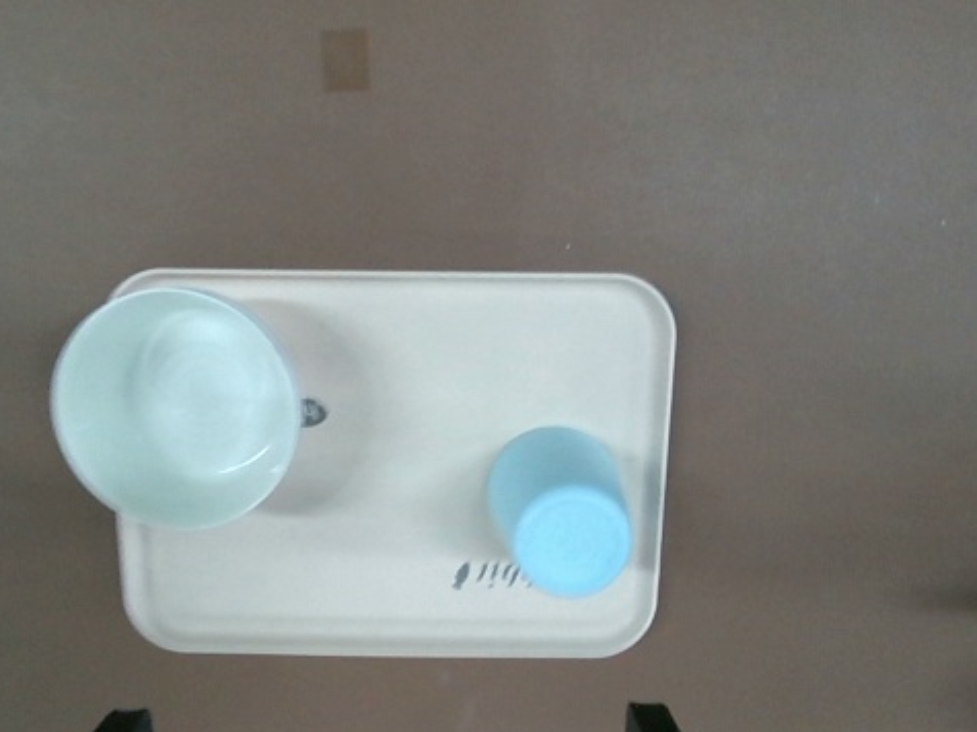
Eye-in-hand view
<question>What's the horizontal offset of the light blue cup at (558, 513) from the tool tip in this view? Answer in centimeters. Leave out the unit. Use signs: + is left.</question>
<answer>-6.1</answer>
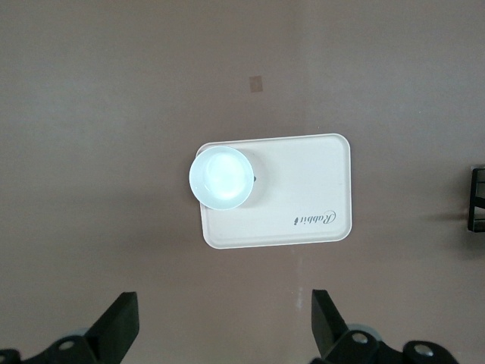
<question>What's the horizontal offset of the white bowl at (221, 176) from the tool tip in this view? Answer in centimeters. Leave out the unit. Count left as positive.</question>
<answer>+3.6</answer>
